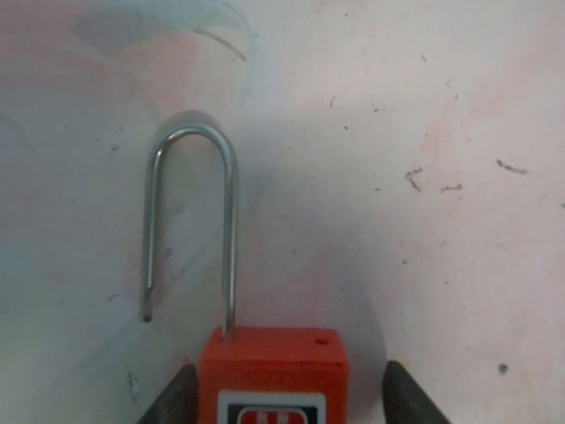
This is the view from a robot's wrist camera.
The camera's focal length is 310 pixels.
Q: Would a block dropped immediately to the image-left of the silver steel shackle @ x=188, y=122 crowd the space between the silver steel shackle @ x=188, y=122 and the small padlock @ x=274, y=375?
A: no
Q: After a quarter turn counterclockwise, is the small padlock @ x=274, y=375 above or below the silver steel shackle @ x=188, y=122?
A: above
